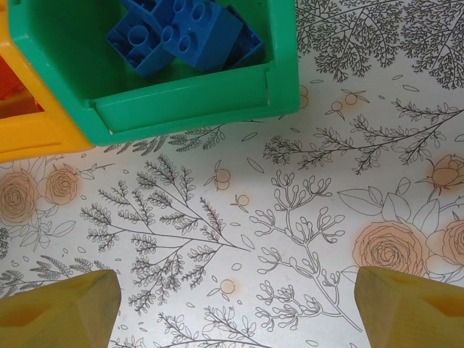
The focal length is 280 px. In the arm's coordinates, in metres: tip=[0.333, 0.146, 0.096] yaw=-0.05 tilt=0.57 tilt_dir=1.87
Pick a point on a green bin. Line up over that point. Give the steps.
Green bin: pixel (196, 101)
Where the gripper would land: (265, 244)
Offset right in the image ≈ -0.028 m
Offset up in the image ≈ 0.078 m
Image right, in the arm's axes = (cos(yaw), sin(yaw)) = (cos(-0.05), sin(-0.05)) = (0.999, -0.050)
Image up, in the arm's axes = (-sin(yaw), cos(yaw)) = (0.050, 0.999)
Move = offset right × image right + offset up × image up = -0.028 × (0.999, -0.050) + 0.078 × (0.050, 0.999) = (-0.024, 0.079) m
Target = tip + move = (0.333, 0.146) + (-0.024, 0.079) = (0.309, 0.225) m
Length of the move = √((-0.024)² + 0.079²) = 0.083 m
Lined up before moving (within 0.02 m)? 0.083 ≥ 0.02, so no
